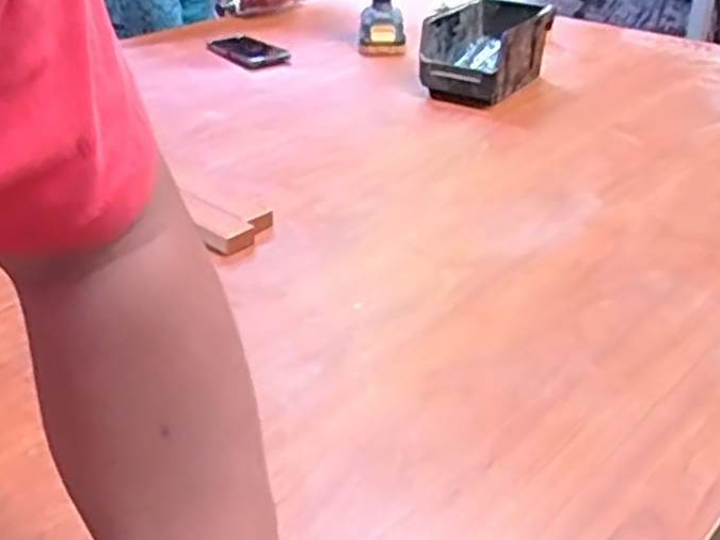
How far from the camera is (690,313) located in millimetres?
706

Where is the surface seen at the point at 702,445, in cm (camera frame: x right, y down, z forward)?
(23.6, 12.0, 56.2)

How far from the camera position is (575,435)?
1.862ft

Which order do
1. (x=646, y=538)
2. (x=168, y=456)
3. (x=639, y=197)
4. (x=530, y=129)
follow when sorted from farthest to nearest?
(x=530, y=129) → (x=639, y=197) → (x=646, y=538) → (x=168, y=456)

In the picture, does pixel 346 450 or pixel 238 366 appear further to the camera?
pixel 346 450

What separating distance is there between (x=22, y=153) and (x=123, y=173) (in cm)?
5.0

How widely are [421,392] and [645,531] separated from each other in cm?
17.8

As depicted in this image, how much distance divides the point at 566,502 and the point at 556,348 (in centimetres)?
16.0

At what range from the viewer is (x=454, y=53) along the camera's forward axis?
1.217 metres

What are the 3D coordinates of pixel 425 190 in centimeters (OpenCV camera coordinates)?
(7.5, -9.2, 91.7)

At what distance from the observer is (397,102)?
1177 millimetres

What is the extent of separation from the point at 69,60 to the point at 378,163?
74.2 centimetres

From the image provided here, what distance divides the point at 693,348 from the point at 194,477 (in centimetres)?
47.6

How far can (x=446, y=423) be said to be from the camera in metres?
0.575

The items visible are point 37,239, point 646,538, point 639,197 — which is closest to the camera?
point 37,239

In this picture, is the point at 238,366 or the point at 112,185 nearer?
the point at 112,185

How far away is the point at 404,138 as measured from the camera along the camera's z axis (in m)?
1.070

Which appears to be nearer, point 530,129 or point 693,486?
point 693,486

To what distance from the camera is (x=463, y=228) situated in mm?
825

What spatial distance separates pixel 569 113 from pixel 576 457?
663 mm

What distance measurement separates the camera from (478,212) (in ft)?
2.815

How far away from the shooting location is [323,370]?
628mm

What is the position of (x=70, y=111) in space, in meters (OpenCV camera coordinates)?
(-0.100, -0.055, 0.271)
